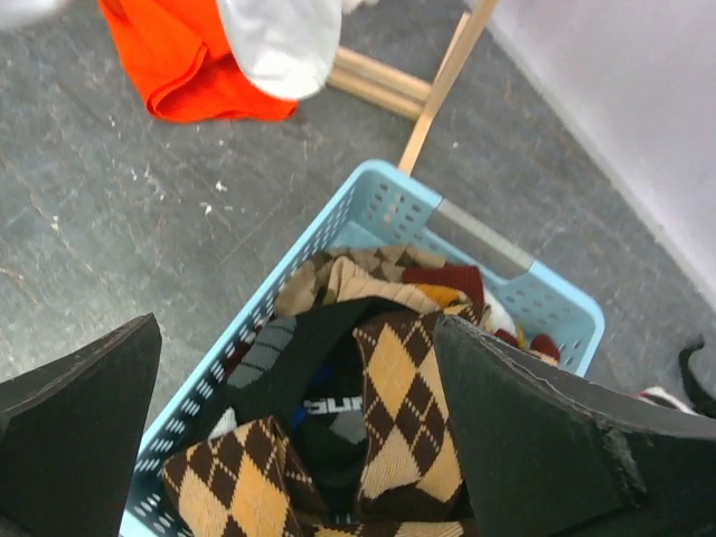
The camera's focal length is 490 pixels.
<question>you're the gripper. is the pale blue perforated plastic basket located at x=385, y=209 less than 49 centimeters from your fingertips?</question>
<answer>yes</answer>
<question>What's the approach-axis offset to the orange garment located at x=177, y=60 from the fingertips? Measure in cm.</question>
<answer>34.8 centimeters</answer>
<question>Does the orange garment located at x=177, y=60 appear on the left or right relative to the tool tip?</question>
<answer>left</answer>
